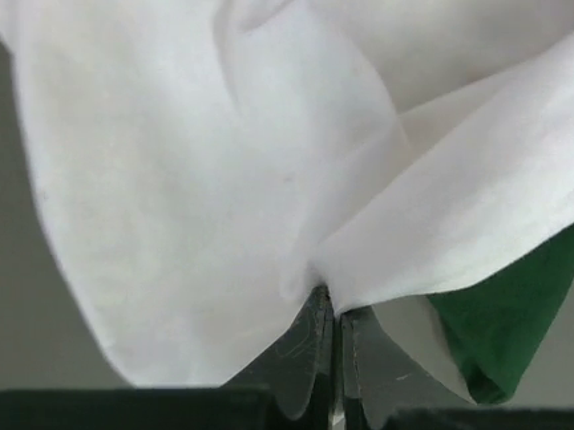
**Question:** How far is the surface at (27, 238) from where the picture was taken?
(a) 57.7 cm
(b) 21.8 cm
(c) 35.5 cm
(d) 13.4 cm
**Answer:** b

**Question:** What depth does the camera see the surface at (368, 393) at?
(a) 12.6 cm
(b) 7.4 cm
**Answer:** b

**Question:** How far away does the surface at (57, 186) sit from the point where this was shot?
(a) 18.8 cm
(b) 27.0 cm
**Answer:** a

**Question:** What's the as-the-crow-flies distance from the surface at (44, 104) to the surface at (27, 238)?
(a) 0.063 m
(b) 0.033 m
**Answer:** a

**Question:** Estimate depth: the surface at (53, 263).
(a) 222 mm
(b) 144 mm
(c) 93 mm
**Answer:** a

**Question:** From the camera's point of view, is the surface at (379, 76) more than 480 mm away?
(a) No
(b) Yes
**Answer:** a

